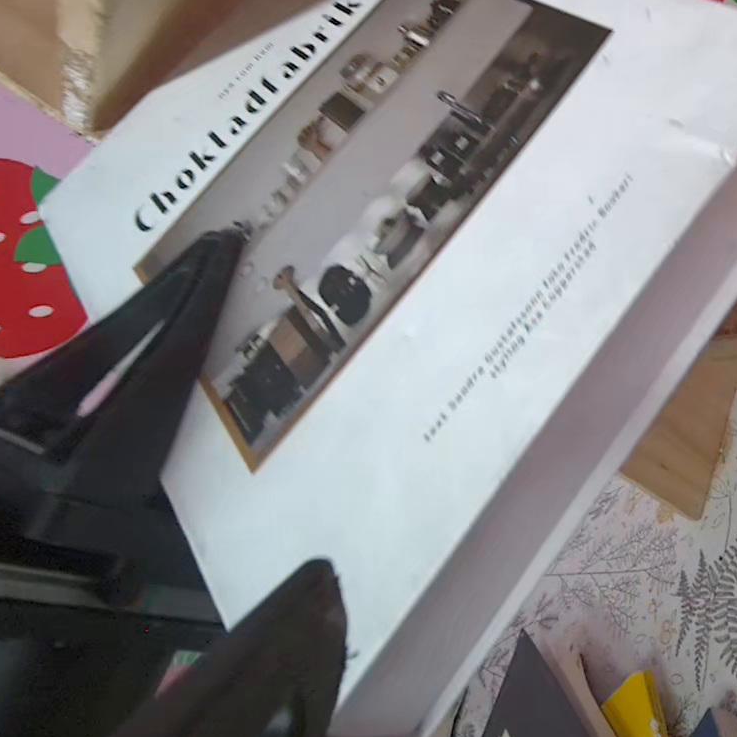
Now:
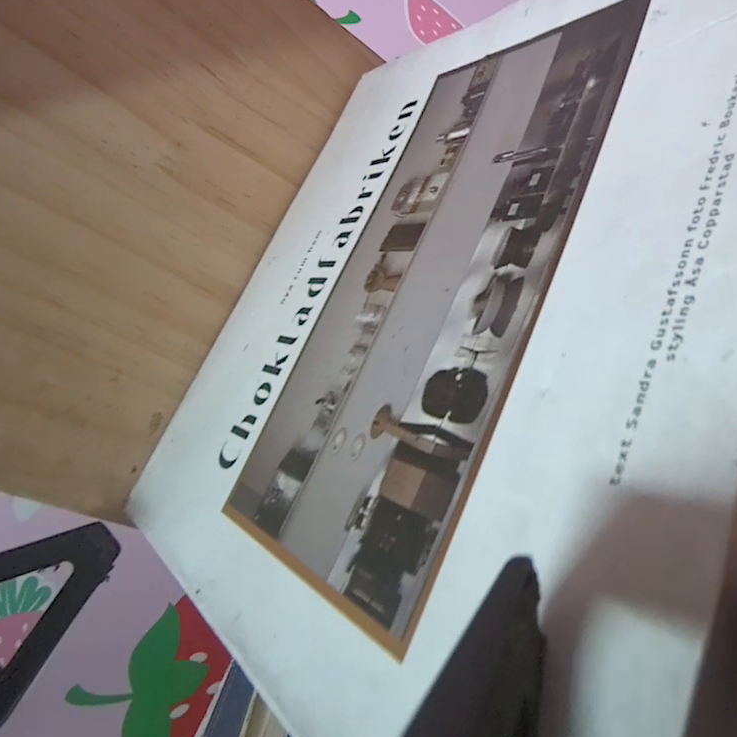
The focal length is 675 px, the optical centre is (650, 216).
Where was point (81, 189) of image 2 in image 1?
hidden
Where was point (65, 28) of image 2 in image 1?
hidden
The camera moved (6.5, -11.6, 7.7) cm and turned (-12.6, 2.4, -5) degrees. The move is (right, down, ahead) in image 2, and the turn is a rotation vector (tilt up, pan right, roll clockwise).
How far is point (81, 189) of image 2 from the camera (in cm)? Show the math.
Match in image 1: hidden, so can't triangulate
Depth ~ 23.7 cm
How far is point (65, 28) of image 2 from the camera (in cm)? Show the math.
Match in image 1: hidden, so can't triangulate
Depth ~ 23.7 cm
